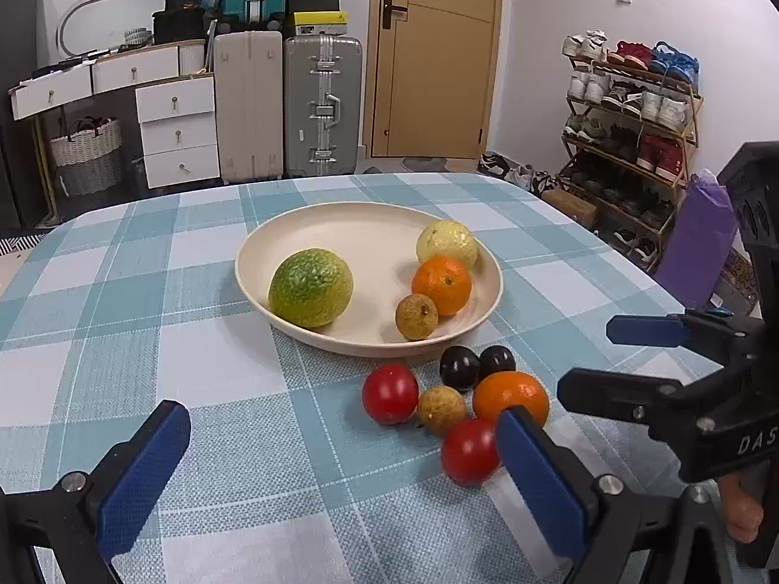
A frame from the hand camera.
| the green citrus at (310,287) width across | 2.0 inches. |
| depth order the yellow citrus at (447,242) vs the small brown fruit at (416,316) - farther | The yellow citrus. |
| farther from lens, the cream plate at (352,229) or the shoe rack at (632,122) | The shoe rack. |
